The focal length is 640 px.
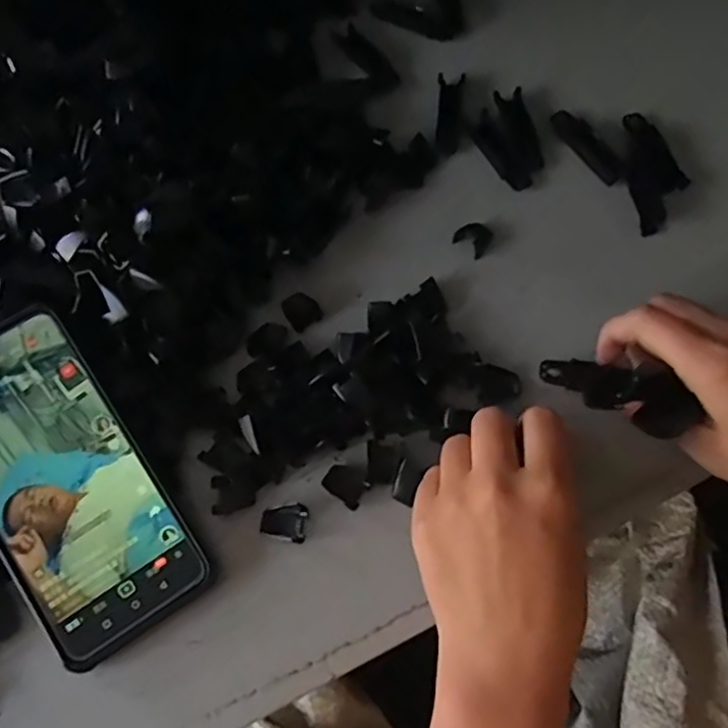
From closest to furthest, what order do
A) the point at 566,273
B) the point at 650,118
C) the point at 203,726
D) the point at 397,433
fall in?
the point at 203,726
the point at 397,433
the point at 566,273
the point at 650,118

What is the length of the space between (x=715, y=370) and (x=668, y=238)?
130mm

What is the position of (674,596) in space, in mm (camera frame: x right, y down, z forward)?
(184, 138, 381)

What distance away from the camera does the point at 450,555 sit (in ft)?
0.899

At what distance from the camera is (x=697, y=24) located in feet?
1.753

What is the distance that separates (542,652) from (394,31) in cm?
41.4

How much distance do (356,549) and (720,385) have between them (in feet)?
0.611

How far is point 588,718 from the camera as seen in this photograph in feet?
1.317

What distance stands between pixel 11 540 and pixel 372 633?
0.584 ft

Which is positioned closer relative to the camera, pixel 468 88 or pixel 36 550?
pixel 36 550

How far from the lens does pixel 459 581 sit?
0.269 metres

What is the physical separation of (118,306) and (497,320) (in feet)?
0.681

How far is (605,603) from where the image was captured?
0.439 metres

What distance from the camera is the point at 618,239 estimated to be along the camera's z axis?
0.390m

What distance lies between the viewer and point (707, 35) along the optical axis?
545 millimetres

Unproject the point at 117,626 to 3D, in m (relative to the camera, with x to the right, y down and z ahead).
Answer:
(-0.116, 0.124, 0.303)

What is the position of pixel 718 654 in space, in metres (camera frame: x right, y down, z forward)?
(0.207, 0.170, 0.376)

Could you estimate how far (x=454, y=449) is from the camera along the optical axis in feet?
1.005

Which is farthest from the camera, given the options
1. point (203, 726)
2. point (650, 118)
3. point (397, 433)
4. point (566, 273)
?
point (650, 118)

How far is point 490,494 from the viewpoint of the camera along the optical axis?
0.268m

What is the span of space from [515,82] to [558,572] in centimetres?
32.4

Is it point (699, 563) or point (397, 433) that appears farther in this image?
point (699, 563)
